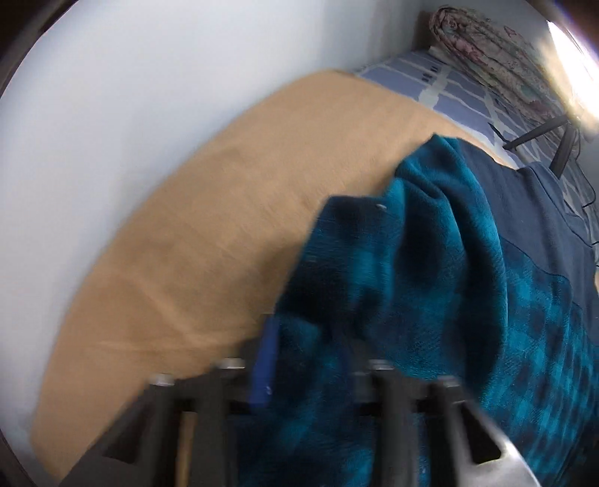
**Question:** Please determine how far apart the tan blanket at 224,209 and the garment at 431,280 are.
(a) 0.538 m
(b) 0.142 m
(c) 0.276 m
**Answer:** (b)

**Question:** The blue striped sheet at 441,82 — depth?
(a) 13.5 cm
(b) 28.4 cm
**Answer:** (b)

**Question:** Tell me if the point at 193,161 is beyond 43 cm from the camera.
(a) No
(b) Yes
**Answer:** (a)

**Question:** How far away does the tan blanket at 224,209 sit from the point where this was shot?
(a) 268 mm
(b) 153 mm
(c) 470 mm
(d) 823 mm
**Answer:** (b)

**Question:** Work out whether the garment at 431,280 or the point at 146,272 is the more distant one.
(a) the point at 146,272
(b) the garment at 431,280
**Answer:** (a)

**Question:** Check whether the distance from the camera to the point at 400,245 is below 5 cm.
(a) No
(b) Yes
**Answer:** (a)

